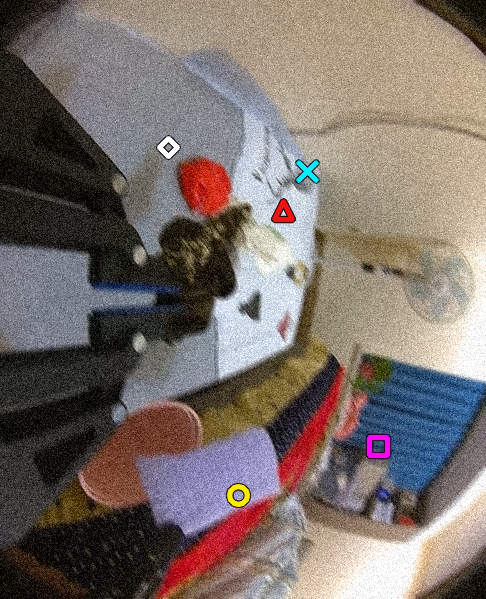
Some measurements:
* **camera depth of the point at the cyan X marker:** 50 cm
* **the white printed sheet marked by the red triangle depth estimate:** 46 cm
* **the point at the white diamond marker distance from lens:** 22 cm
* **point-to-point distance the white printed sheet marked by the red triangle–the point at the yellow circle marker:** 49 cm
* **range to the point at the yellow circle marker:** 15 cm
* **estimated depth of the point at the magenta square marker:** 182 cm
